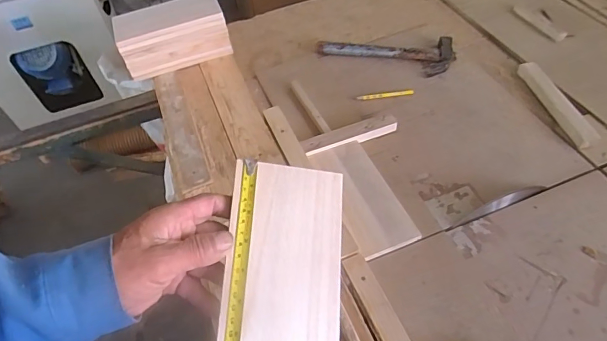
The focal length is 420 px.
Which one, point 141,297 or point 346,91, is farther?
point 346,91

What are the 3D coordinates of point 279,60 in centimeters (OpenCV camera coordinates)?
(-5.3, -24.3, 93.6)

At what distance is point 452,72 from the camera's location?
83.5 centimetres

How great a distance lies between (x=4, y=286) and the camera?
0.295 m

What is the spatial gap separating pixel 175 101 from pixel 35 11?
0.952m

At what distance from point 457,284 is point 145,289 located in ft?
1.383

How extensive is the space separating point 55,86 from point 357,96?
133.0 cm

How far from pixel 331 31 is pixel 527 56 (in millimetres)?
415

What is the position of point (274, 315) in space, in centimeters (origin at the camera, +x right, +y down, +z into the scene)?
(-2.4, 12.1, 35.1)

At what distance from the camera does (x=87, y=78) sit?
1618 mm

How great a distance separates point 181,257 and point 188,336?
1109 mm

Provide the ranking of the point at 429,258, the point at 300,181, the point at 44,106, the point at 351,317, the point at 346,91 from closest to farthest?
the point at 300,181
the point at 351,317
the point at 429,258
the point at 346,91
the point at 44,106

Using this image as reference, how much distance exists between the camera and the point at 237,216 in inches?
14.60

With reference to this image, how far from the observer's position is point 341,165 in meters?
0.701

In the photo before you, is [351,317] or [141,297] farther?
[351,317]

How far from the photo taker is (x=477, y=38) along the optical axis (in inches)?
34.99

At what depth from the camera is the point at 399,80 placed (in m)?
0.837

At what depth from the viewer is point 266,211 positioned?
378 millimetres

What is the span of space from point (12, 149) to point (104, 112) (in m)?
0.215

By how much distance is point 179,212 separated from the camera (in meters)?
0.350

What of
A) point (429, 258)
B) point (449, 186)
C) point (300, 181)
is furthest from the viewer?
point (449, 186)

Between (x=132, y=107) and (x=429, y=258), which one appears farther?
(x=132, y=107)

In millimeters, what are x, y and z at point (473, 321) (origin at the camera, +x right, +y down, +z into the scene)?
(216, 192, 538)
